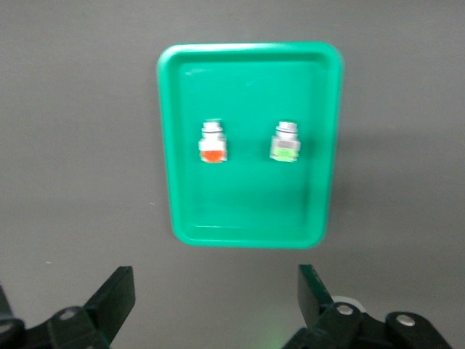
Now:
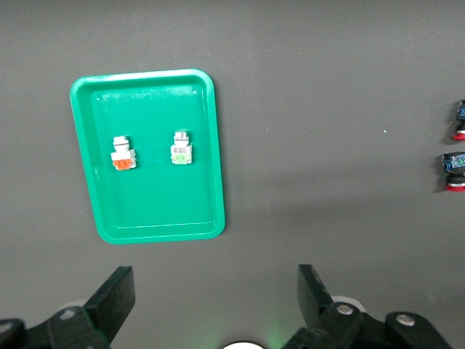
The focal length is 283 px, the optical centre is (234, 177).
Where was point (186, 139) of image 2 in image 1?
[295, 131]
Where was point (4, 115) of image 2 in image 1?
[75, 87]
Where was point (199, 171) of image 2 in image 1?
[299, 169]
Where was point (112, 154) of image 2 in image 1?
[200, 143]
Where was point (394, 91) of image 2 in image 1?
out of view
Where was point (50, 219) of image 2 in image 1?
[118, 210]
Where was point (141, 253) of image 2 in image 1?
[216, 255]
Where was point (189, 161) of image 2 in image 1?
[295, 159]
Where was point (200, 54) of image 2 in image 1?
[325, 23]
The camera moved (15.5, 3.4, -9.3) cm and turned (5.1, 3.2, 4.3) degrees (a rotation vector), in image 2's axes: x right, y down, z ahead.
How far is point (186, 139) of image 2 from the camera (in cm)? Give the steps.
Same point in image 1: (295, 131)
Lens distortion: small
With the camera's turn undone = (295, 131) rotated by (-5.1, -3.2, -4.3) degrees = (275, 153)
Parallax in x = 275 - 186 = 89 px
Pixels from centre = 275 - 234 = 41 px
Depth = (focal length · move right - pixels from centre · move ahead) / parallax = (283 · 15.5 - 41 · (-9.3)) / 89 = (4386.5 - (-381.3)) / 89 = 4767.8 / 89 = 53.6 cm
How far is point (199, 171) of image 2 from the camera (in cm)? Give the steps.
Same point in image 1: (299, 169)
Lens distortion: small
With the camera's turn undone = (299, 169) rotated by (-5.1, -3.2, -4.3) degrees = (283, 190)
Parallax in x = 283 - 199 = 84 px
Pixels from centre = 283 - 234 = 49 px
Depth = (focal length · move right - pixels from centre · move ahead) / parallax = (283 · 15.5 - 49 · (-9.3)) / 84 = (4386.5 - (-455.7)) / 84 = 4842.2 / 84 = 57.6 cm
